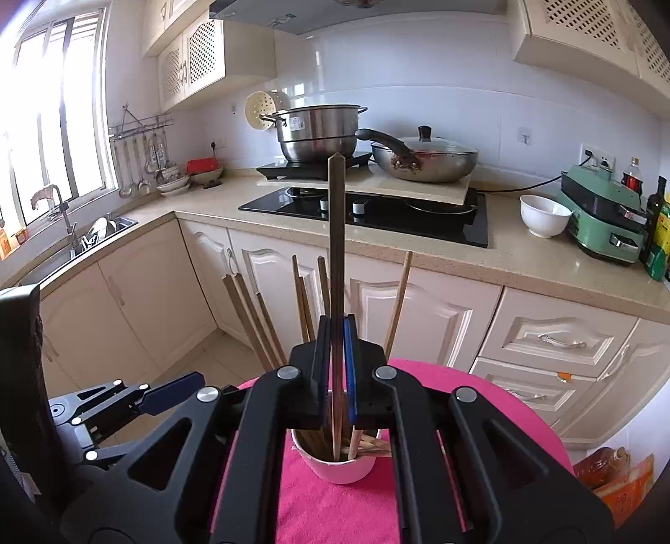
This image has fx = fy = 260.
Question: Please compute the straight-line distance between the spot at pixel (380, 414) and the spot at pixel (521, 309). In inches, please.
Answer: 20.2

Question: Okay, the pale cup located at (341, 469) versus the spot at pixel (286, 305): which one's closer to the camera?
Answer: pale cup located at (341, 469)

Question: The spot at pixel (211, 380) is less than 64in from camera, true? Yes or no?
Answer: Yes.

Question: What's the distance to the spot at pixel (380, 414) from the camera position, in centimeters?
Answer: 6.6

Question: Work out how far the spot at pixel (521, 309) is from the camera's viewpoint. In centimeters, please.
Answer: 42.4

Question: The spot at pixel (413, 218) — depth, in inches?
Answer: 24.6

